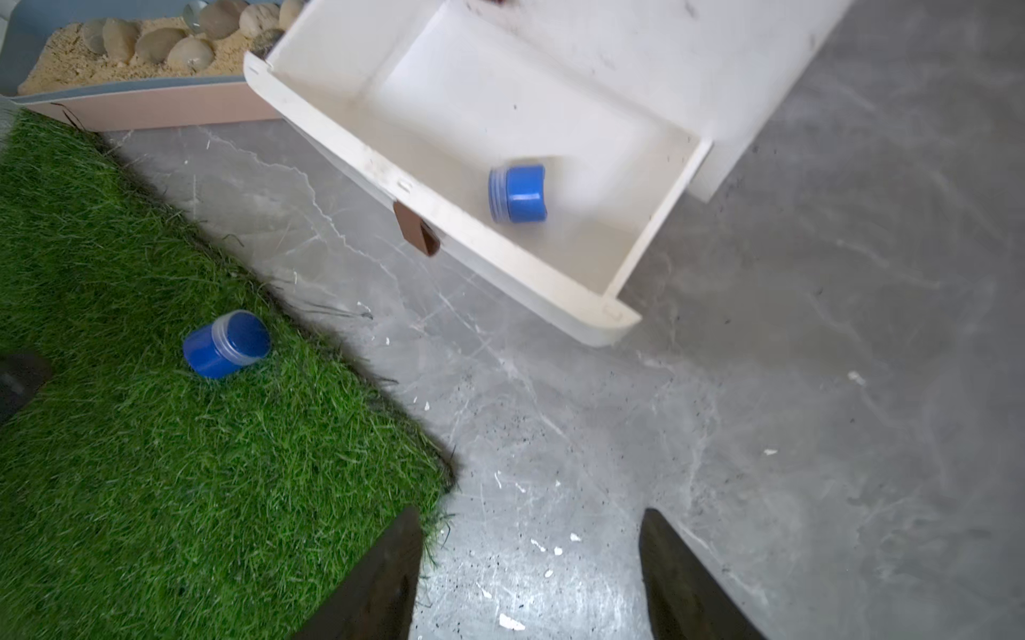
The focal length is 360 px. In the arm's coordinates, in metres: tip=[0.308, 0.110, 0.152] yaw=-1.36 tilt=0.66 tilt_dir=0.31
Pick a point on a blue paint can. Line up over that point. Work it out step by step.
Blue paint can: at (222, 348)
Spot straight below the gripper: (540, 450)
Error right in the picture ≈ -0.206 m
Error up in the picture ≈ 0.058 m
Picture right, in the arm's axes = (cos(yaw), sin(yaw)) = (cos(-1.36), sin(-1.36)) = (0.209, -0.978)
Picture up, in the arm's axes = (-sin(yaw), cos(yaw)) = (0.978, 0.209)
Move = error right · picture right + error up · picture up = -0.206 · (0.209, -0.978) + 0.058 · (0.978, 0.209) = (0.014, 0.214) m
New position = tip + move = (0.308, 0.110) + (0.014, 0.214) = (0.322, 0.324) m
Length of the move = √(0.014² + 0.214²) = 0.214 m
Lined up already (within 0.02 m)? 0.214 ≥ 0.02, so no
